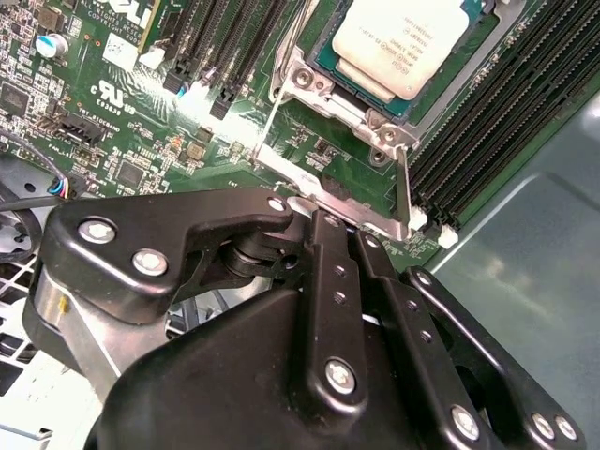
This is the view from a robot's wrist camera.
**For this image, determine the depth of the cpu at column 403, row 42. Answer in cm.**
14.7 cm

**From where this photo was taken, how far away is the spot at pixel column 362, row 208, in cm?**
17.0 cm

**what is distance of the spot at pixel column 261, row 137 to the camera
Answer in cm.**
16.9 cm

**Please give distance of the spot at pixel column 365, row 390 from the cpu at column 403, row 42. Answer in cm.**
13.4 cm

